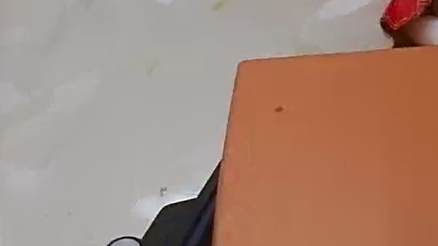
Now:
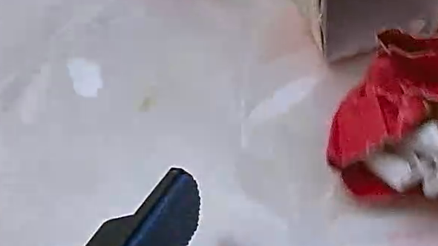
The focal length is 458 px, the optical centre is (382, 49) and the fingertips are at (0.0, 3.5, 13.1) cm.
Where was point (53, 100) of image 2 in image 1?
[130, 5]
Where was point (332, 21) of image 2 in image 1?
out of view
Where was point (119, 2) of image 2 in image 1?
out of view
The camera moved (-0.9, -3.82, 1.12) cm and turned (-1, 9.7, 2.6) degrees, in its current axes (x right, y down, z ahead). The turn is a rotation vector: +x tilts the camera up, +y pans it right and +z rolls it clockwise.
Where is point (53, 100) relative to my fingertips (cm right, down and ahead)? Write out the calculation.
In image 1: (130, 5)
Lens distortion: too large to triangulate
Estimated depth ≈ 15.4 cm
Right of the camera ≈ -13.7 cm
Down from the camera ≈ 2.1 cm
From the fingertips = (right, down, depth) - fingertips = (-13.7, 2.1, 15.4) - (0.0, 3.5, 13.1) = (-13.7, -1.4, 2.3) cm
Between the fingers? no
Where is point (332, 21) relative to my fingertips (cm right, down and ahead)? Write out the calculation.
In image 1: out of view, so can't triangulate
Estimated depth ≈ 15.5 cm
Right of the camera = (x - centre x) * depth / focal length = (332 - 382) * 15.5 / 458 = -1.7 cm
Down from the camera = (y - centre y) * depth / focal length = (21 - 49) * 15.5 / 458 = -0.9 cm
From the fingertips = (right, down, depth) - fingertips = (-1.7, -0.9, 15.5) - (0.0, 3.5, 13.1) = (-1.7, -4.4, 2.4) cm
Between the fingers? no
